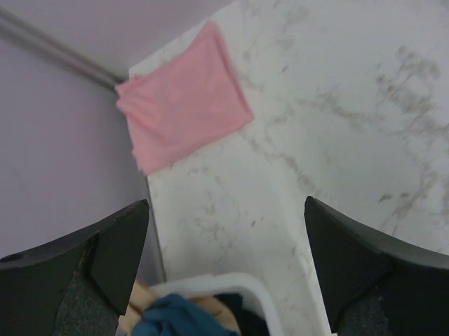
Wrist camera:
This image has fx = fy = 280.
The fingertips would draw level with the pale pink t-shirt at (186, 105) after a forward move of 11 inches.
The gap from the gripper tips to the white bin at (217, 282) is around 7 inches.
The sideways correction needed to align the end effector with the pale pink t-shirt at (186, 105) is 3 inches to the left.
